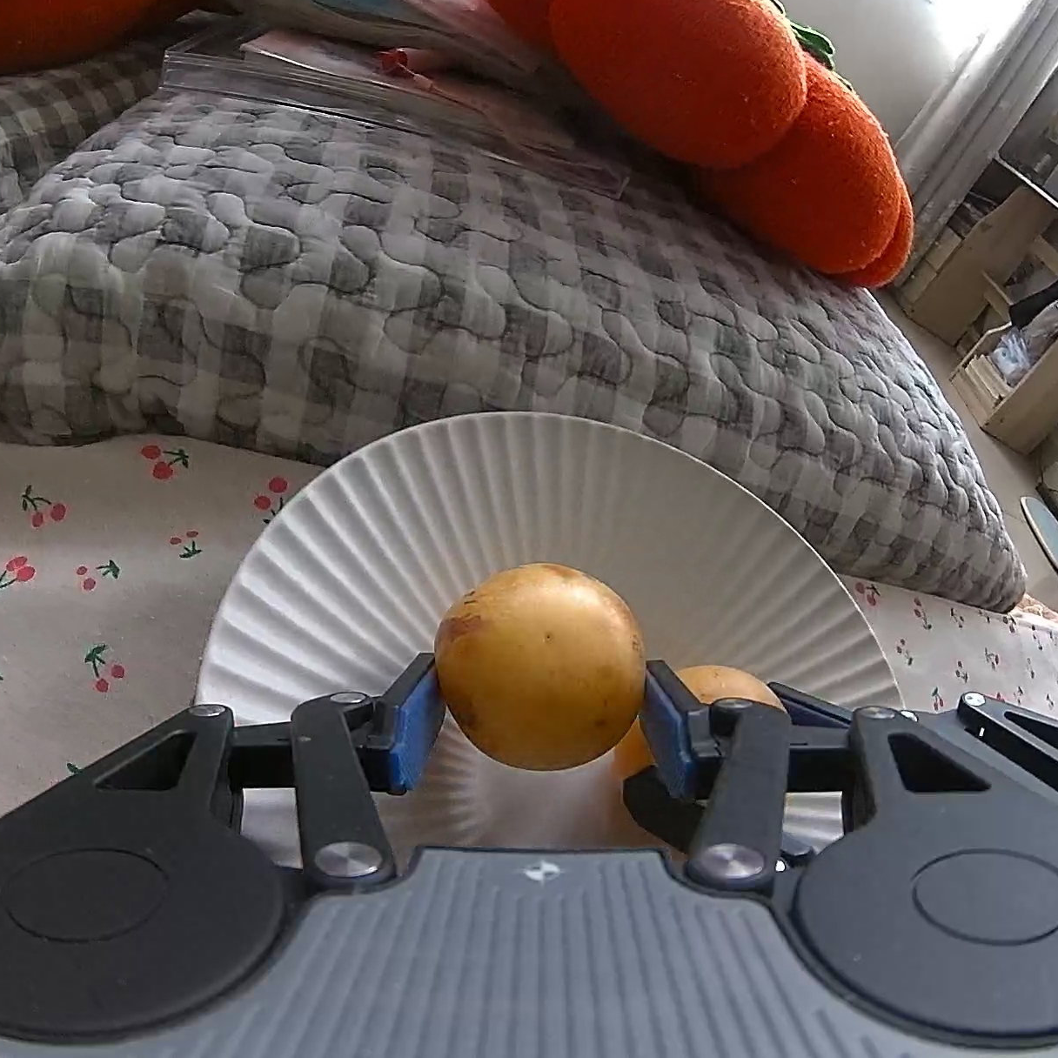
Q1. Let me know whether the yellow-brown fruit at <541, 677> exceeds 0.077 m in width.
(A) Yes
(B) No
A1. B

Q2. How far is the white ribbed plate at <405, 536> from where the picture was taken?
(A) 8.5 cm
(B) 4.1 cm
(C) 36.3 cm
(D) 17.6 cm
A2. D

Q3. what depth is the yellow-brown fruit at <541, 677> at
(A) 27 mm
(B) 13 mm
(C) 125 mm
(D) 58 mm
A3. C

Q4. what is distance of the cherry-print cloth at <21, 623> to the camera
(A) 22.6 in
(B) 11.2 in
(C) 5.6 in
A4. C

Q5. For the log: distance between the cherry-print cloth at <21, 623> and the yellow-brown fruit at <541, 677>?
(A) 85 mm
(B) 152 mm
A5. B

